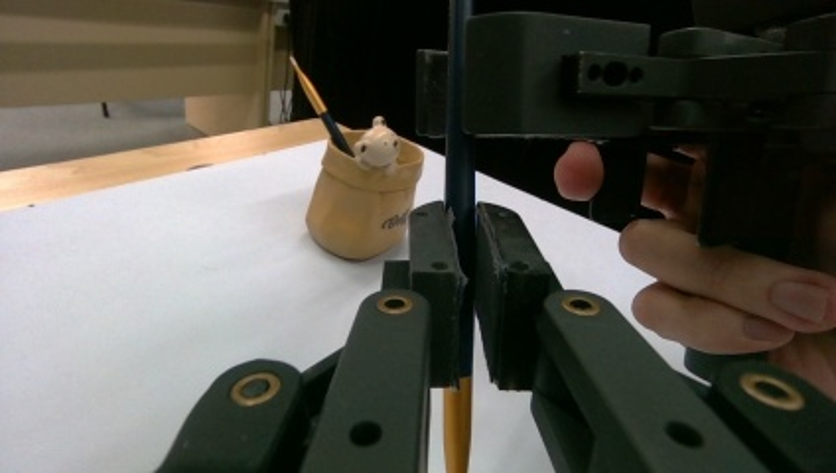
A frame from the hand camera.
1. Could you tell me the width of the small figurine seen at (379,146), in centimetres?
2.5 centimetres
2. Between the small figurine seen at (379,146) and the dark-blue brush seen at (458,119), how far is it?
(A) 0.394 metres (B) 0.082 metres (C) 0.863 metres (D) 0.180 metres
D
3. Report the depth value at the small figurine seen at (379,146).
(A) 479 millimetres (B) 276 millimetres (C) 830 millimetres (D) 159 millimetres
B
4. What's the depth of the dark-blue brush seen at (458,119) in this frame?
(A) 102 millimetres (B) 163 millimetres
A
